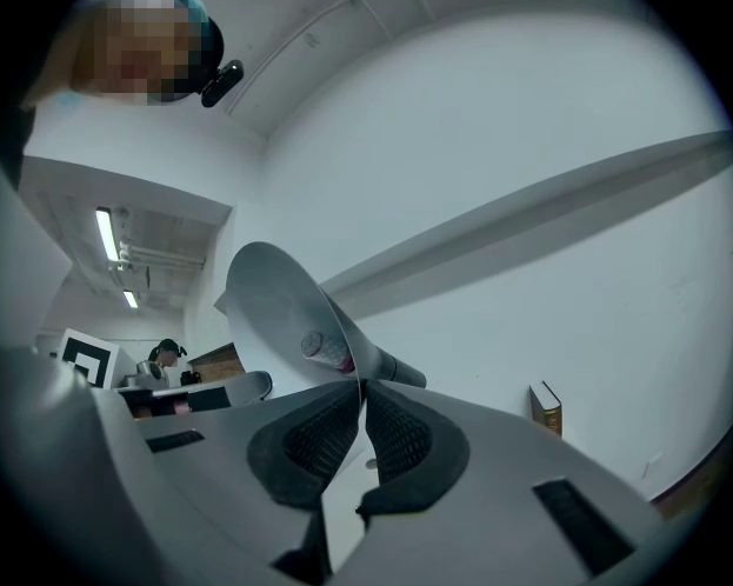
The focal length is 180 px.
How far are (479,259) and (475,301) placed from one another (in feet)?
0.444

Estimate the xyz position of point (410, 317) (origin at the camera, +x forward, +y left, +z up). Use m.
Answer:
(0.613, -0.153, -0.085)

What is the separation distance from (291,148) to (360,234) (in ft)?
3.100

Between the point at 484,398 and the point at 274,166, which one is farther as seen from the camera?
the point at 274,166

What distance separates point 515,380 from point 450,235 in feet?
1.608

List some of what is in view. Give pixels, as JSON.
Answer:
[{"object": "shade", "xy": [273, 310]}, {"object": "book", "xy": [547, 408]}]

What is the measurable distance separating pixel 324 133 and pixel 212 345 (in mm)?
2345

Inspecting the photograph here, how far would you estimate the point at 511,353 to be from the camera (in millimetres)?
427

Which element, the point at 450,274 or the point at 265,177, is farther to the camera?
the point at 265,177

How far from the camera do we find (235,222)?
30.94 inches

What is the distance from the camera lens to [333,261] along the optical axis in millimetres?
608

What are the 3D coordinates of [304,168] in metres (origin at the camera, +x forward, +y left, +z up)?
(0.785, 0.323, 0.645)

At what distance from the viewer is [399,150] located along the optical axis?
1.646 feet

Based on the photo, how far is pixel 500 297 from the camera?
462 millimetres

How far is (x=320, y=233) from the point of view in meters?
0.659

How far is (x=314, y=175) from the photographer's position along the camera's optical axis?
2.378 ft

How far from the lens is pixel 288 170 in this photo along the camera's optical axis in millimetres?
875

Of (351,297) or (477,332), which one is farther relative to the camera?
(351,297)
